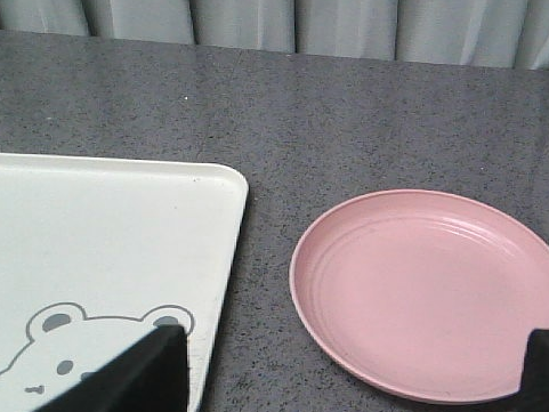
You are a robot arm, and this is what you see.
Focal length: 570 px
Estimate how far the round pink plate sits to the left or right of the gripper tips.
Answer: 5.0 cm right
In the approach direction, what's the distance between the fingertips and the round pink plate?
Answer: ~26.6 cm
